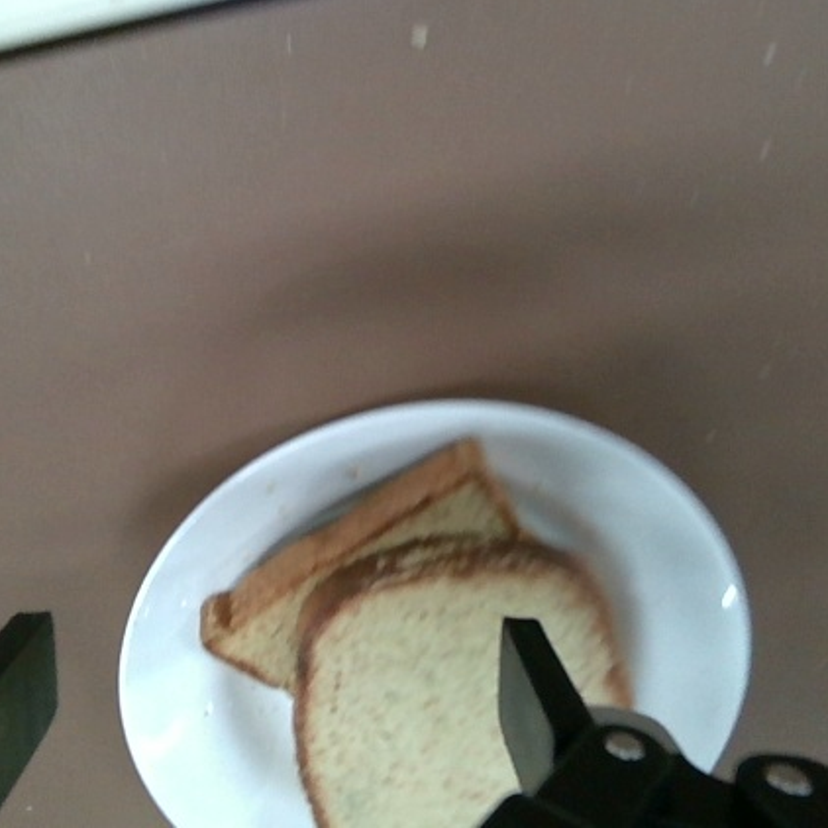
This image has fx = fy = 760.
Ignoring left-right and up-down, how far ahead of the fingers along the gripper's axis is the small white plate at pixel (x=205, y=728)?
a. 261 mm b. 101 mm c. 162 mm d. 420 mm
b. 101 mm
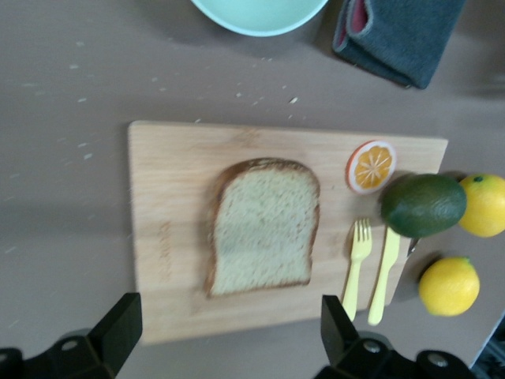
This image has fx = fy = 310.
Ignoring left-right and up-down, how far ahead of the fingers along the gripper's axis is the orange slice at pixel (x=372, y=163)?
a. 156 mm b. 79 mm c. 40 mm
a. 156 mm
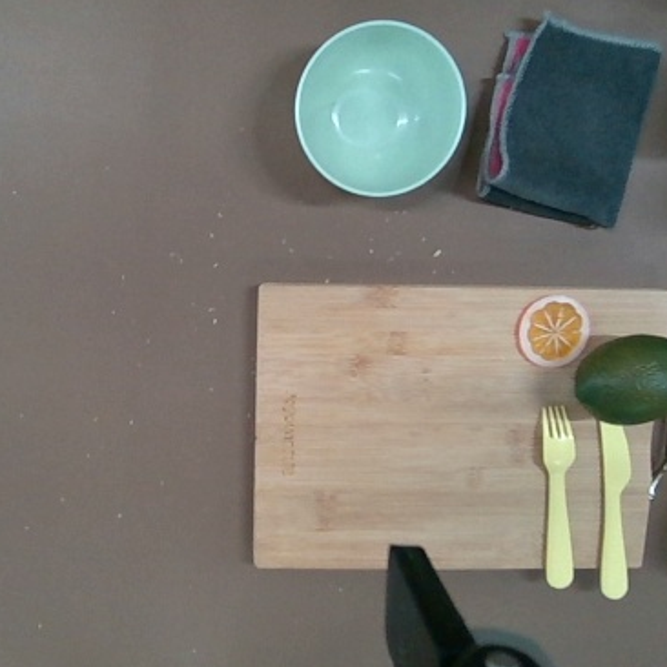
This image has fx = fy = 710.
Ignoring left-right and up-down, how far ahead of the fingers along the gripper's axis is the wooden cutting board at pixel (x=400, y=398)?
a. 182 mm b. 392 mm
b. 392 mm
